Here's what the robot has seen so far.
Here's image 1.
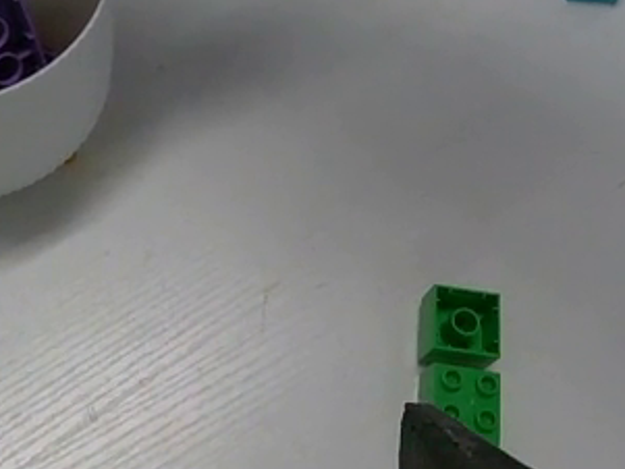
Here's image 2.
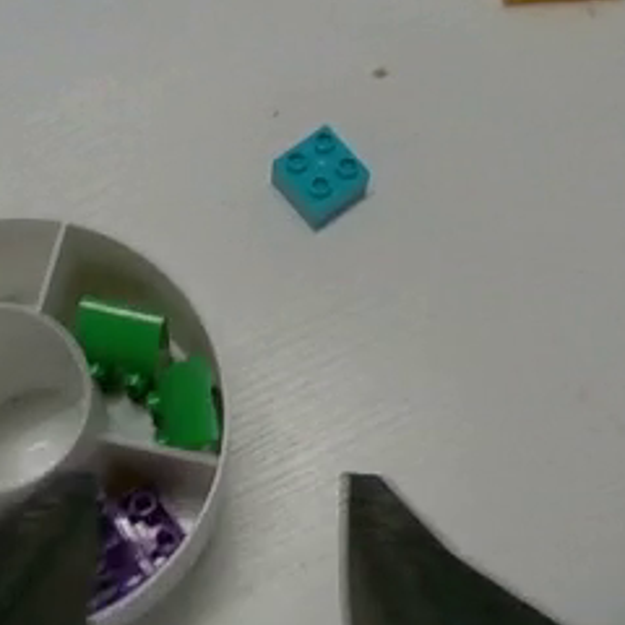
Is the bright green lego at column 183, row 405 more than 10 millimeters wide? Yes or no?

Yes.

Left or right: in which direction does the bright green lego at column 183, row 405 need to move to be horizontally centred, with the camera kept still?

Right.

